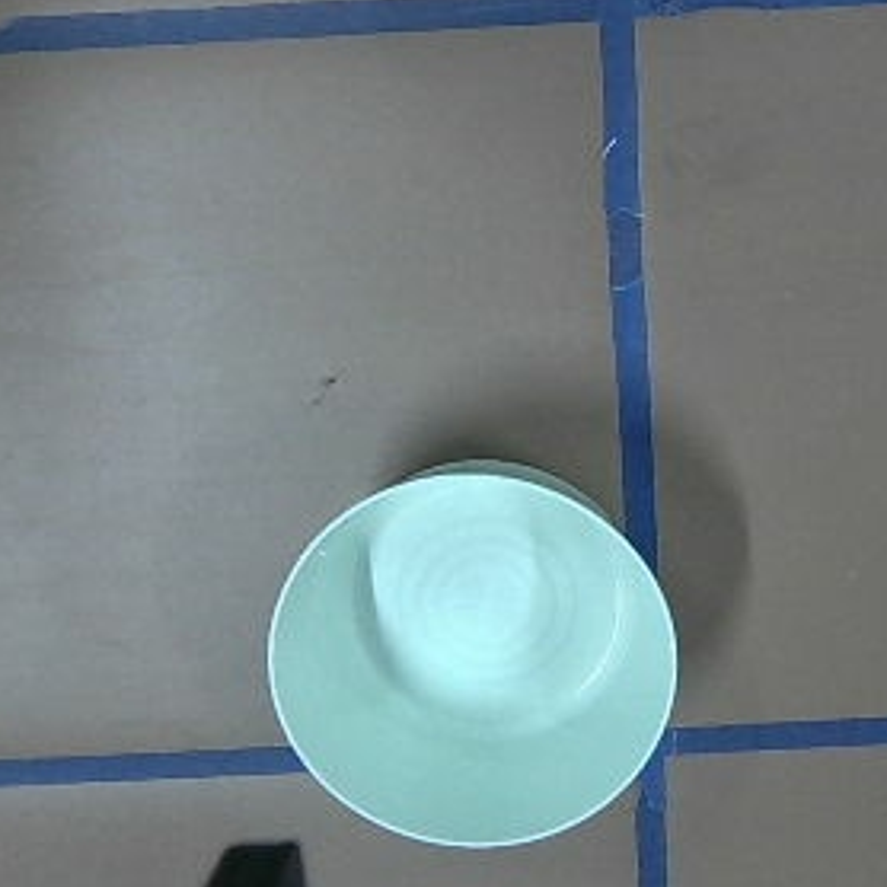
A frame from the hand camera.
**Question:** How much is the width of the mint-green bowl?
**Answer:** around 11.6 cm

**Question:** What's the z-distance of the mint-green bowl from the camera?
**Answer:** around 47.5 cm

